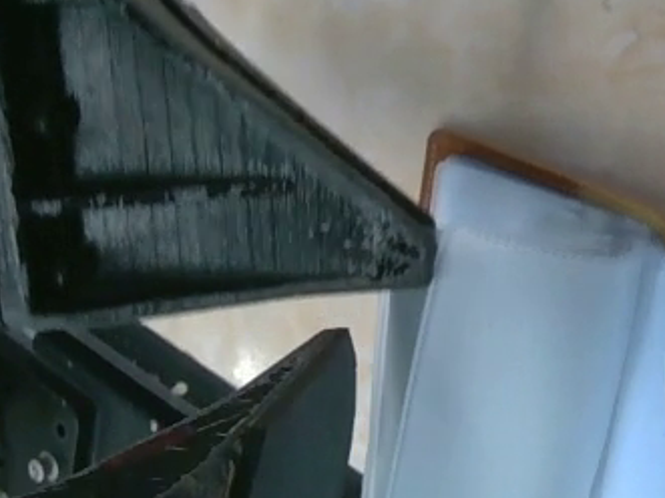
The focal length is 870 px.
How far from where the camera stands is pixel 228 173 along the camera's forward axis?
184 mm

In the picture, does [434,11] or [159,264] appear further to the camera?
[434,11]

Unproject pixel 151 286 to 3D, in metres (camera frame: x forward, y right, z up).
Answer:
(0.190, -0.035, -0.007)

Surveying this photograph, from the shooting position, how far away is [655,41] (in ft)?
0.700

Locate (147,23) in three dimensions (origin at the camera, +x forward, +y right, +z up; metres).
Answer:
(0.171, -0.033, 0.042)

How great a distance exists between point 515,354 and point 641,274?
0.036 metres

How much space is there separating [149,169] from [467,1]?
0.114 m

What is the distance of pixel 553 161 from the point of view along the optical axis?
240 mm

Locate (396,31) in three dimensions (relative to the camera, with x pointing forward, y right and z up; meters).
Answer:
(0.268, 0.020, 0.067)

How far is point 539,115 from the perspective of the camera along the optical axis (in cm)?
24.0

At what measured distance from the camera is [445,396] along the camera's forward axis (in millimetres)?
205

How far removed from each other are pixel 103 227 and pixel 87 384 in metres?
0.237

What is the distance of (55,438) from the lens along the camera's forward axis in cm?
41.9

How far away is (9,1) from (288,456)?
0.346ft

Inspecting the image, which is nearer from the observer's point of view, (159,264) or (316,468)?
(316,468)

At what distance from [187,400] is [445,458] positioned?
184mm

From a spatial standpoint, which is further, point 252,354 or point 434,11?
point 252,354

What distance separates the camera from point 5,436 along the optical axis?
44.2 cm

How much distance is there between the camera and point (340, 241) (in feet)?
0.617

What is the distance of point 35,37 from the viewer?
176 mm

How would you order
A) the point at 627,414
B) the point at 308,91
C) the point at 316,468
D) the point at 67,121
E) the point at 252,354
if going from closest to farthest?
the point at 316,468
the point at 67,121
the point at 627,414
the point at 308,91
the point at 252,354

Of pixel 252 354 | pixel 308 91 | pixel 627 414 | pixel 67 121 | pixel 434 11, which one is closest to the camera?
pixel 67 121

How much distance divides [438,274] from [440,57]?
0.092 m
